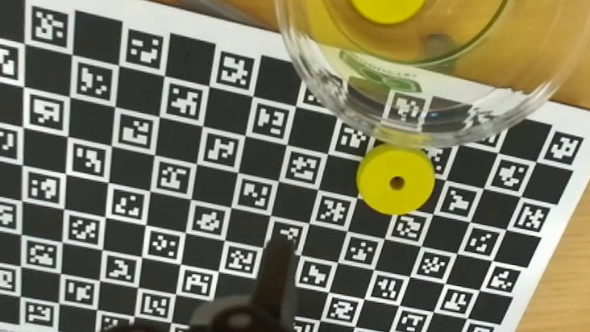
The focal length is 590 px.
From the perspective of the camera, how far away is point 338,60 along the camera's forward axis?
26.4 centimetres

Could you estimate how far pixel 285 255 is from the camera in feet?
0.476

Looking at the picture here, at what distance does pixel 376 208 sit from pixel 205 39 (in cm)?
11.0

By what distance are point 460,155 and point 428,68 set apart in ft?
0.149

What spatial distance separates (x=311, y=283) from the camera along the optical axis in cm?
31.6

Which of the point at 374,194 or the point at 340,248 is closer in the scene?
the point at 374,194

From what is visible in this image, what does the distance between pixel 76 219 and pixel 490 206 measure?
8.16 inches

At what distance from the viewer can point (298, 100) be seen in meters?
0.272

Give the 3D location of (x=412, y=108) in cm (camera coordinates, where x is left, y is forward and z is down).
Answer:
(-5.5, 27.1, -2.7)

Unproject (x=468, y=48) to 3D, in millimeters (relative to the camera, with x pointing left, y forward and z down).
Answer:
(-82, 273, -55)

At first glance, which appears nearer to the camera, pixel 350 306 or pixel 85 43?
pixel 85 43

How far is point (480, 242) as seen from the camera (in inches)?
11.79

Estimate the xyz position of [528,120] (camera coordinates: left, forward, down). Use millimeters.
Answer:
(-110, 271, -21)

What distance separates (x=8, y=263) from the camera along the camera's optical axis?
0.319 m

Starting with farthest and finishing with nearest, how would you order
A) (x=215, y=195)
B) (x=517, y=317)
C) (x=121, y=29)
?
(x=517, y=317), (x=215, y=195), (x=121, y=29)

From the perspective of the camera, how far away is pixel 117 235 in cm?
30.8

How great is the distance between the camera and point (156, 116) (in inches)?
11.00

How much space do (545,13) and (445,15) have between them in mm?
48

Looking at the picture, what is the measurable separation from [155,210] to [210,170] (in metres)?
0.037

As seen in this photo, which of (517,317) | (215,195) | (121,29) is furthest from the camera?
(517,317)

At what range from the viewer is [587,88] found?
0.283 m

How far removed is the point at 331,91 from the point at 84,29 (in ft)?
0.359

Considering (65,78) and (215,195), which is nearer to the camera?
(65,78)
